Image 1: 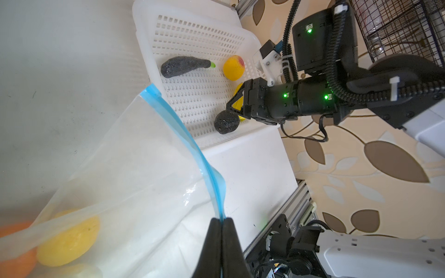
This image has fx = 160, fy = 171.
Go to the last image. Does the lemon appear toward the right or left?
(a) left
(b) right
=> a
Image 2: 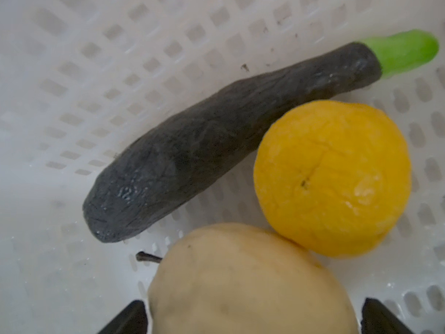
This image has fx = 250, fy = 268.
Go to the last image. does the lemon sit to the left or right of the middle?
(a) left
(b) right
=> b
